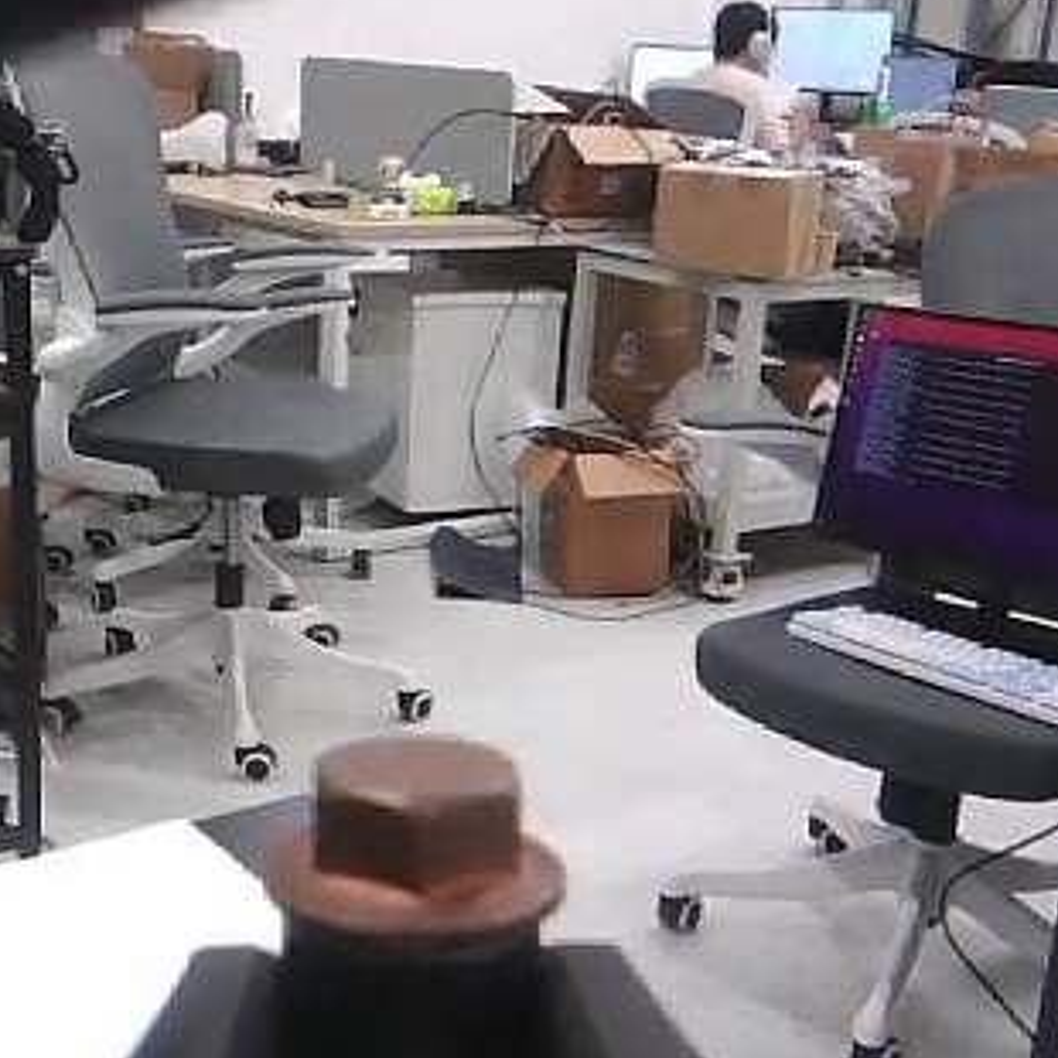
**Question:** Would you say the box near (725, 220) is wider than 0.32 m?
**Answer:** no

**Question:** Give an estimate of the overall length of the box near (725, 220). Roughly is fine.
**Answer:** about 0.3 m

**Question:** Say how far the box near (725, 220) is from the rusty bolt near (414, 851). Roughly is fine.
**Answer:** about 3.2 m

